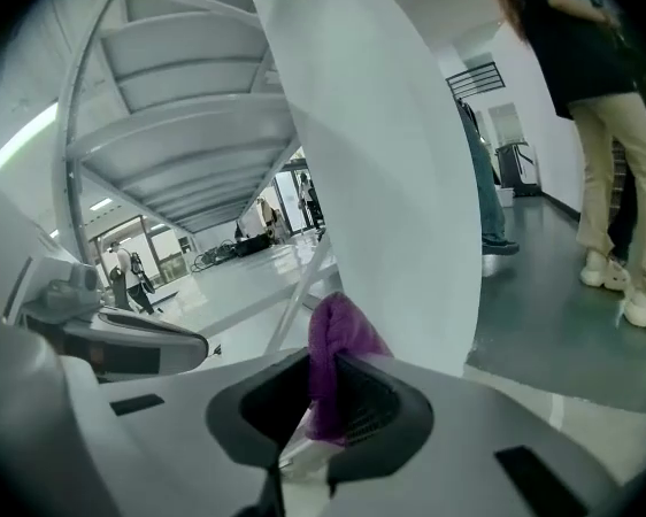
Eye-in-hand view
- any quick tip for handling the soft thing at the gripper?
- pinch it gently but firmly
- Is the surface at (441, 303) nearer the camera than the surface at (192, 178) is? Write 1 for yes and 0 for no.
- 1
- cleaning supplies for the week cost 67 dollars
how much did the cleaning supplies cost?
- 67 dollars
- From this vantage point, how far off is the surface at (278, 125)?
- about 413 mm
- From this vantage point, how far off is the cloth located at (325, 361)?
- about 92 mm
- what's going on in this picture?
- a gripper's wide-angle camera shows a purple cloth at its jaws in a bright white indoor space, with a few people standing around.
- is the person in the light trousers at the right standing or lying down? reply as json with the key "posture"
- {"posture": "standing"}
